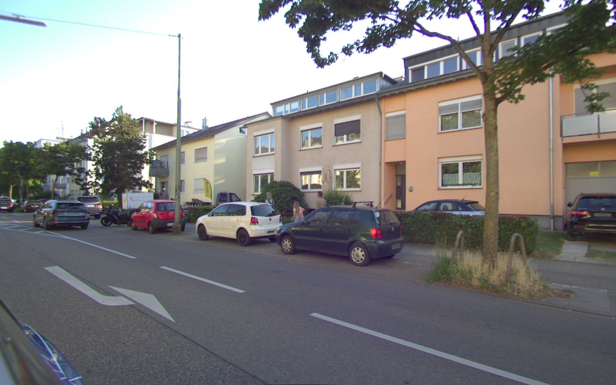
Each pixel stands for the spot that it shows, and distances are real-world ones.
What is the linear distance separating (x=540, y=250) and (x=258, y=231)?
8.24 meters

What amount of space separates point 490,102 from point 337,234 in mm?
4261

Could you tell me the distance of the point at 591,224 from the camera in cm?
1001

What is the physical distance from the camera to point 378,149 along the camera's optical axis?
1992cm

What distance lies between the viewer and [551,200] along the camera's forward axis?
14.1m

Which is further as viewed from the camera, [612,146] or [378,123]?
[378,123]

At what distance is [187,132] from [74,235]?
37.6 m

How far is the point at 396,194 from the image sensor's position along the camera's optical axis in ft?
68.2

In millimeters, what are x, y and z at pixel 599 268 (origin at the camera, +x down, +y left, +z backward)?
(1684, -6690, -7217)

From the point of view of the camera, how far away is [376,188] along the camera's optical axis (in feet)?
65.4

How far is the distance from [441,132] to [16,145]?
4643 centimetres

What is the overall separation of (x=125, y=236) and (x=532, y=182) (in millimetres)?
18336

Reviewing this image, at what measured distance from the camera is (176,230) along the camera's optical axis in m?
14.2

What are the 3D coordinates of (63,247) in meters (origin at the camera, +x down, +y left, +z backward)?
(1.67, 7.33, -9.78)

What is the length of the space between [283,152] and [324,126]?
3.80m

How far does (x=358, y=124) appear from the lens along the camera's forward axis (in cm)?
2109

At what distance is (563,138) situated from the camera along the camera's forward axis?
1389cm

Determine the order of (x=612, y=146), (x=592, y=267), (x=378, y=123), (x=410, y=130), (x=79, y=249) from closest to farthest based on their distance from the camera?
1. (x=592, y=267)
2. (x=79, y=249)
3. (x=612, y=146)
4. (x=410, y=130)
5. (x=378, y=123)

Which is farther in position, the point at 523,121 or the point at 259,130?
the point at 259,130

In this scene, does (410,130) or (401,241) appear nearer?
(401,241)

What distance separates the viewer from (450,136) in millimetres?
16979

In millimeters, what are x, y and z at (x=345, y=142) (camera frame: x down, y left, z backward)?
(-3247, -2863, -21713)

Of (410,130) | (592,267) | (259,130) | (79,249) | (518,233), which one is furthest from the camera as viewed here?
(259,130)
